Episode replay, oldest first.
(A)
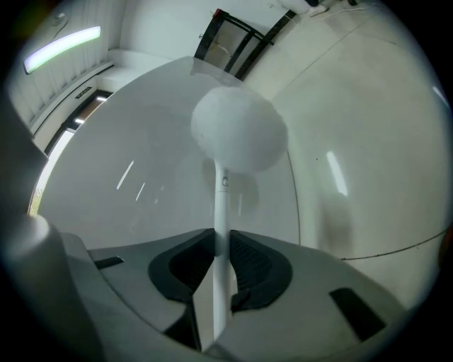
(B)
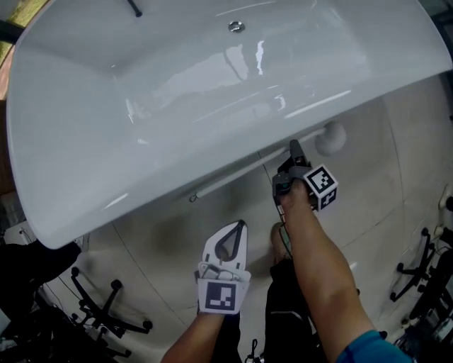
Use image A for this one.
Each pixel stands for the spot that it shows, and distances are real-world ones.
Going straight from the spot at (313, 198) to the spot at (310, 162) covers 11.9 centimetres.
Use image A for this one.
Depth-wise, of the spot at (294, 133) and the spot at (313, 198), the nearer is the spot at (313, 198).
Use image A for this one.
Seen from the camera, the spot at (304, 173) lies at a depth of 29.7 centimetres.
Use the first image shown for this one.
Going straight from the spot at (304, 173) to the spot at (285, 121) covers 28.4 centimetres.
